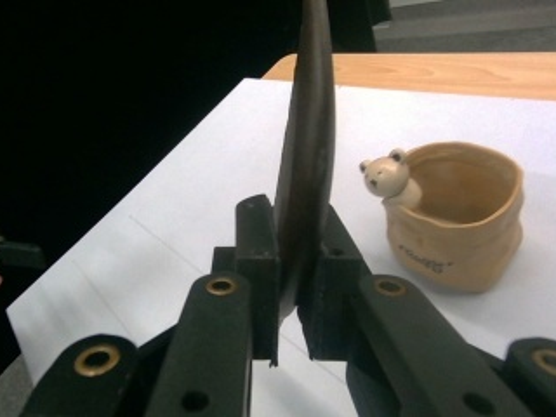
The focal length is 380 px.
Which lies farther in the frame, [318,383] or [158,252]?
[158,252]

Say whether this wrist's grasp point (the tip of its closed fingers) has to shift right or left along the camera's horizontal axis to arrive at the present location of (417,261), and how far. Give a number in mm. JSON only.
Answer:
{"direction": "right", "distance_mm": 96}

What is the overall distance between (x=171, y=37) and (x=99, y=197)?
0.531 metres

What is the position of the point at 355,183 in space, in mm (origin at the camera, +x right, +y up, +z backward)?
(75, 25, -379)

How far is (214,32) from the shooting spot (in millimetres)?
1223

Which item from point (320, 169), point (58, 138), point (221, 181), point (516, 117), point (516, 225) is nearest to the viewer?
point (320, 169)

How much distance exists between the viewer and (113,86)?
3.396ft

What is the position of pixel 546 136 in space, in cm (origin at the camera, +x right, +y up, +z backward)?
(21.8, 5.9, -32.6)

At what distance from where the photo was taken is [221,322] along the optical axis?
0.062m

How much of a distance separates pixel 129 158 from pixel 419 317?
1.181 meters

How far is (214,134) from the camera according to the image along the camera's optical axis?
55.4cm

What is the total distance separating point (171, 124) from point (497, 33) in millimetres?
1270

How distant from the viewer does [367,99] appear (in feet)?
1.495

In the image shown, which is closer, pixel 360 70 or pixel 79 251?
pixel 79 251

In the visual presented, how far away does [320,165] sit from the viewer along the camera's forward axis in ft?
0.246

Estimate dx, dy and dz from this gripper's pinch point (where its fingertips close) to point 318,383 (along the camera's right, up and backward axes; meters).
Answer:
(0.029, -0.117, -0.157)

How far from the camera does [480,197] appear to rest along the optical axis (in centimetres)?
27.2

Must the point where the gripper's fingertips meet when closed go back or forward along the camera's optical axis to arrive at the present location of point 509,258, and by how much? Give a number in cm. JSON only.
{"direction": "forward", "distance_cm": 14.4}

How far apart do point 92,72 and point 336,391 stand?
1031mm

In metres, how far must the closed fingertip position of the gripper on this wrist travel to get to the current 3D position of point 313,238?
0.034

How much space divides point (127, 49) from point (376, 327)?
1165 mm

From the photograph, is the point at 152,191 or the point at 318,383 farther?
the point at 152,191

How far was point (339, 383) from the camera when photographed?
264 millimetres

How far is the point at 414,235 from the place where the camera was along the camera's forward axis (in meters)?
0.247

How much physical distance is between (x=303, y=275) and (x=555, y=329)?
0.229 m

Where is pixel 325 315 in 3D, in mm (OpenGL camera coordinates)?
(10, -22, -80)

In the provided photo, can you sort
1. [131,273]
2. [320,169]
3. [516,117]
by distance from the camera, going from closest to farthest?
1. [320,169]
2. [516,117]
3. [131,273]
